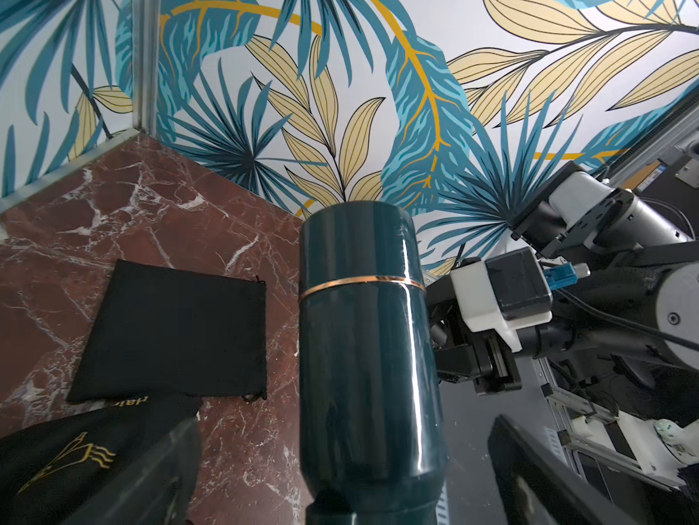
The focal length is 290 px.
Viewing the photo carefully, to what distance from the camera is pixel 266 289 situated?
60.4cm

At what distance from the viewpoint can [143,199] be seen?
23.02 inches

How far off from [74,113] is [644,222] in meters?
0.851

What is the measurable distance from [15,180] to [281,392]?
0.562 metres

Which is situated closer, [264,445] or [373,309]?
[373,309]

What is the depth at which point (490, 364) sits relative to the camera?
223mm

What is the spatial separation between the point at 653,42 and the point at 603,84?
79 mm

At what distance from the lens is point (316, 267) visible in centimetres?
13.4

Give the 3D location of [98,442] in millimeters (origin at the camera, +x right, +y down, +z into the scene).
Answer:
(-232, 155, 268)

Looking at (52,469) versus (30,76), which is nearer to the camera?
(52,469)

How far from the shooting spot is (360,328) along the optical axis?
119mm

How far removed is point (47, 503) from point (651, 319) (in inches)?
16.94

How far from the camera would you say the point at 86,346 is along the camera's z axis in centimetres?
40.0

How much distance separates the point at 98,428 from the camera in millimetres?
288

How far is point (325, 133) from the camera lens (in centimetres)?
70.2

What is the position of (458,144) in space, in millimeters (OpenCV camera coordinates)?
(252, -254, 679)

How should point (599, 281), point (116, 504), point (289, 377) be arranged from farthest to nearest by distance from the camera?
point (289, 377) → point (599, 281) → point (116, 504)
